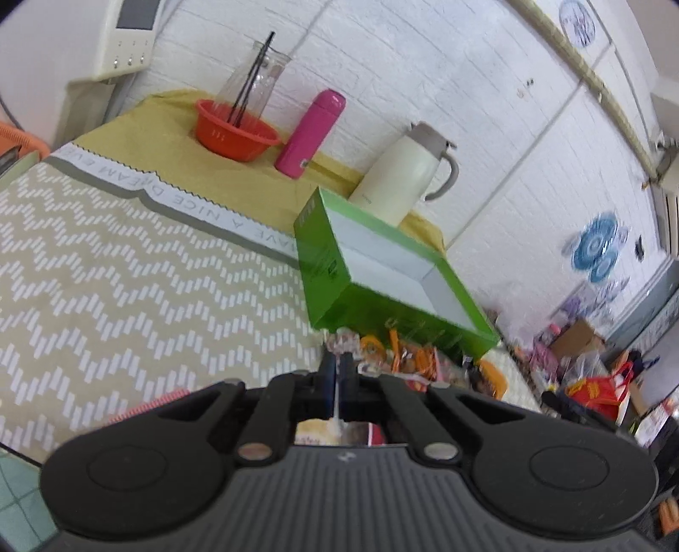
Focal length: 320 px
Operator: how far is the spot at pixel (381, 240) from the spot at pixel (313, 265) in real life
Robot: About 19.5 cm
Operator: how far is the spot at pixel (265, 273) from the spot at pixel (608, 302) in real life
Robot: About 200.7 cm
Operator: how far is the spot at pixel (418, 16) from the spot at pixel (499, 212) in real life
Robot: About 62.5 cm
